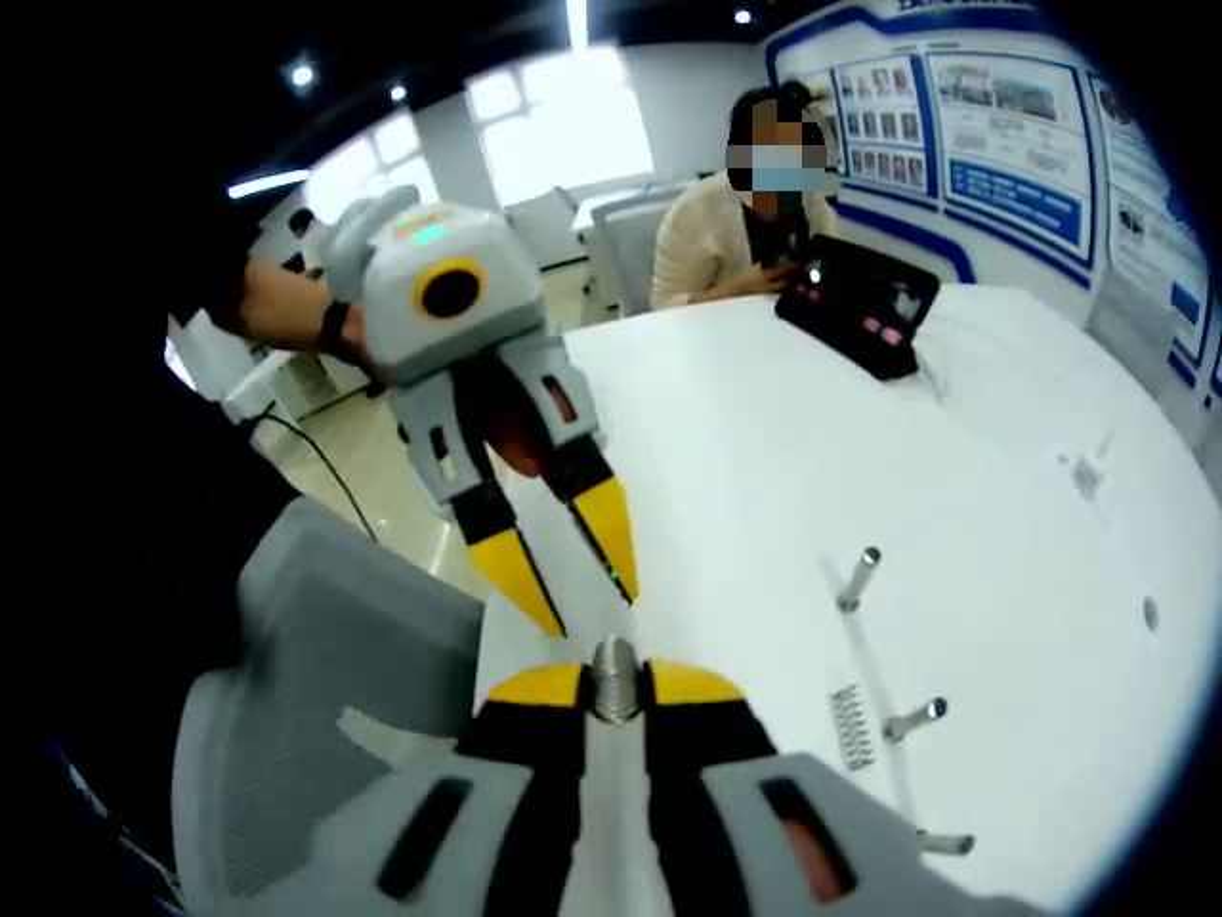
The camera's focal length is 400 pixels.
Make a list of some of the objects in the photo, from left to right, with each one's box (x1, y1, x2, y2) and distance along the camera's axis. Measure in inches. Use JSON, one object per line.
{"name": "gray mesh chair", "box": [592, 185, 684, 315], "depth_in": 37.5}
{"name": "black electronic device", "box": [775, 235, 939, 380], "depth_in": 15.2}
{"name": "metal bolt", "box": [836, 546, 880, 613], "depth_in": 8.4}

